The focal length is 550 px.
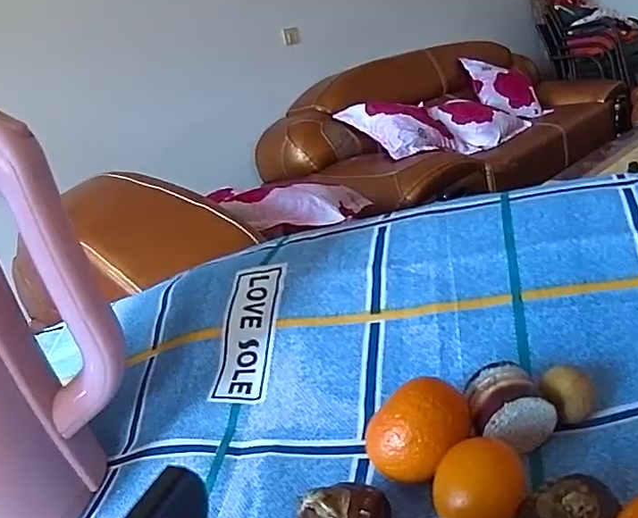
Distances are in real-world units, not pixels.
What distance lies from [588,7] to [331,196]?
3061 mm

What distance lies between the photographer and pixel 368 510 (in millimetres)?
188

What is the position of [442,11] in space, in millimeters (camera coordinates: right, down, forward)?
(725, -1620, 3219)

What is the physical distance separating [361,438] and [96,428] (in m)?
0.191

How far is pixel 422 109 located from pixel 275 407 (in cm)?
228.3

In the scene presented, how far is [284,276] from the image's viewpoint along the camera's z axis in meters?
0.344

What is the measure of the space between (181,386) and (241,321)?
54 mm

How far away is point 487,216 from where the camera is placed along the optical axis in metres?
0.322

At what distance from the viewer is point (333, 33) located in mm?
2751

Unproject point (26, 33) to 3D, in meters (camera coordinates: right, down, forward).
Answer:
(-1.195, -0.897, 1.816)

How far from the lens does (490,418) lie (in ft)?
0.673

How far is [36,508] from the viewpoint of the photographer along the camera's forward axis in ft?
0.800

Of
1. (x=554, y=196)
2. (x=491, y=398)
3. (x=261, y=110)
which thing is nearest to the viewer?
(x=491, y=398)

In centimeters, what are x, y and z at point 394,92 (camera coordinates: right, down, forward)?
(35.0, -83.4, 262.5)

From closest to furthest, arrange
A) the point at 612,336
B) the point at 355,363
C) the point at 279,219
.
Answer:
1. the point at 612,336
2. the point at 355,363
3. the point at 279,219

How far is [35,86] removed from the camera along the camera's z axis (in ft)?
6.164

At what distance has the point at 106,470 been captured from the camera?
296 millimetres

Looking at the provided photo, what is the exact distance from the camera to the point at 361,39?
285.9cm

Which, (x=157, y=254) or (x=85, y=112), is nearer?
(x=157, y=254)

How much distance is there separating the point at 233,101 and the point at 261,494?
2.399 m

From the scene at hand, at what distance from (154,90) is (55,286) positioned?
217.9cm

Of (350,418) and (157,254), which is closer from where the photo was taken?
(350,418)

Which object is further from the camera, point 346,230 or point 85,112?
point 85,112
